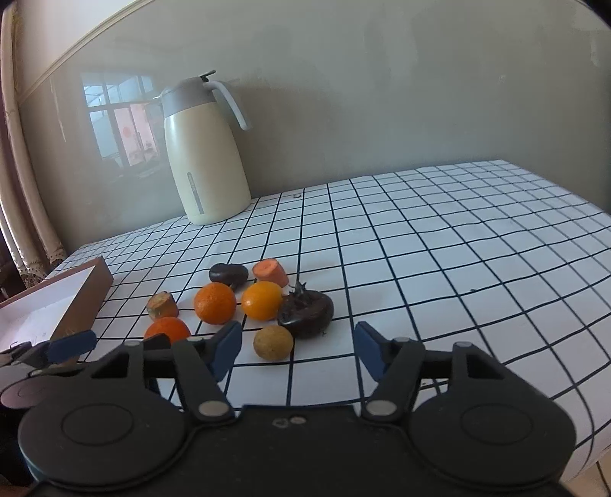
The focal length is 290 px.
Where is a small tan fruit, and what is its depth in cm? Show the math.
Position in the image: (273, 342)
Edges: (252, 343), (293, 343)
Span in the image = 293 - 252 = 41 px
Physical span ≈ 2.9 cm
Depth = focal length · physical span / span in the image = 290 · 2.9 / 41 = 20.5 cm
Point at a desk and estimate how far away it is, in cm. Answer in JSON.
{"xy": [477, 260], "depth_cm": 24.0}
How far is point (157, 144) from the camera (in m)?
0.539
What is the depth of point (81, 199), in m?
0.599
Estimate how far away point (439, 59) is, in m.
0.424
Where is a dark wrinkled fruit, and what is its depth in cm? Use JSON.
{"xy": [306, 312], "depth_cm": 20.7}
